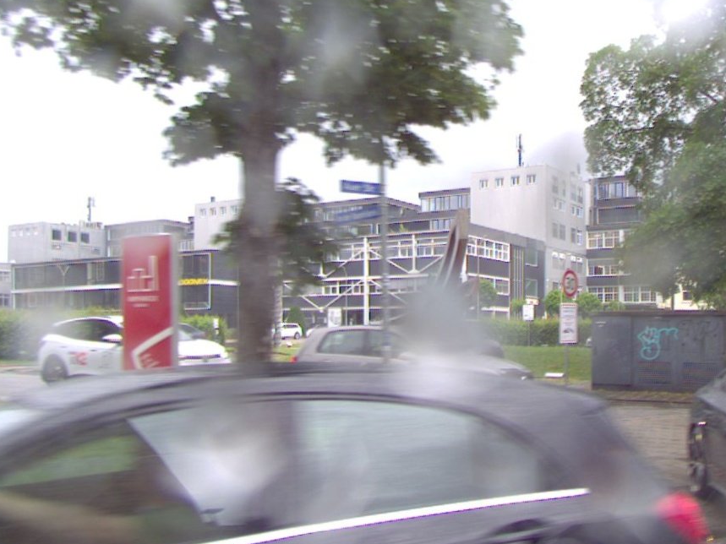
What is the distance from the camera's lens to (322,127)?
27.5 feet

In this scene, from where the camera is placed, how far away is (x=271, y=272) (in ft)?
23.9

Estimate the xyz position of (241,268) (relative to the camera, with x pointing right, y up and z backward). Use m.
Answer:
(-0.95, 0.02, -6.65)

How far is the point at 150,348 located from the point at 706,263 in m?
13.3

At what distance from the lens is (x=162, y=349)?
12.0 m

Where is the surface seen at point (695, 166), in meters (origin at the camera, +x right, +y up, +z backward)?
(6.96, 2.13, -17.08)

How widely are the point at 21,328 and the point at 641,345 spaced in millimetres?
27714

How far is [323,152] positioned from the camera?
870 cm

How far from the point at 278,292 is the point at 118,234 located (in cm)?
583

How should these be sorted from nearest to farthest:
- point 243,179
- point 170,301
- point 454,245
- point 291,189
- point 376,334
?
point 243,179
point 291,189
point 376,334
point 170,301
point 454,245

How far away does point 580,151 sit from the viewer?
24.5m

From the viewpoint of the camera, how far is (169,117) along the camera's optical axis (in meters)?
7.83

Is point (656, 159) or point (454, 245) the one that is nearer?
point (656, 159)

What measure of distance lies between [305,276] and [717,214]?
43.3 ft

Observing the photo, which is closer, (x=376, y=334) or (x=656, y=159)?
(x=376, y=334)

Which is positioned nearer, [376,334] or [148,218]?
[376,334]

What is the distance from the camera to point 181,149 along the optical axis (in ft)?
26.7

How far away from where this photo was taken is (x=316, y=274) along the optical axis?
7.52 metres

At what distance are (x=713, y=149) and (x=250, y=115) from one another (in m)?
13.2

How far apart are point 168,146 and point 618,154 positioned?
1972cm

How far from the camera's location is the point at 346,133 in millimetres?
9751

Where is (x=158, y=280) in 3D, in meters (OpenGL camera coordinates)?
(-2.87, -0.13, -12.04)

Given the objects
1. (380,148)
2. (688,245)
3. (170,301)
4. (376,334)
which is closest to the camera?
(380,148)
